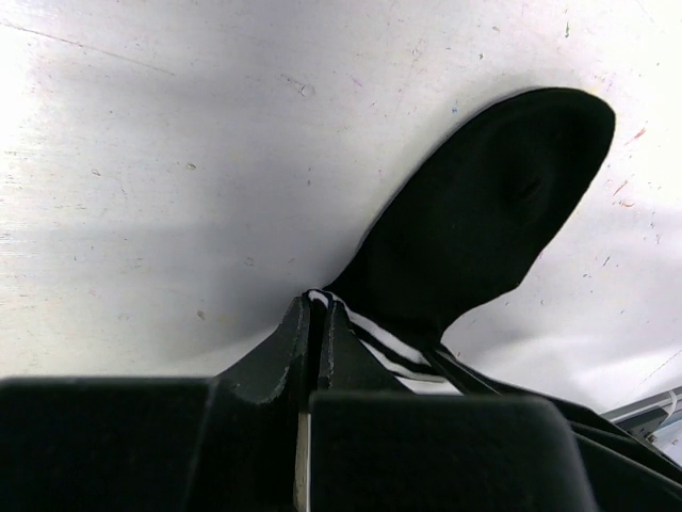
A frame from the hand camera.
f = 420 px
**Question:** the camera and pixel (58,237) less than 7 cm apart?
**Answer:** Nope.

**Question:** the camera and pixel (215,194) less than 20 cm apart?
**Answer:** Yep.

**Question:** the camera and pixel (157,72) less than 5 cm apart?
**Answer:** Nope.

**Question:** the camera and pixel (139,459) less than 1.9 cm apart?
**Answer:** Nope.

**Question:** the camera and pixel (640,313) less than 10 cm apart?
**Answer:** Nope.

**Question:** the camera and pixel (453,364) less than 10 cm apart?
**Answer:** Nope.

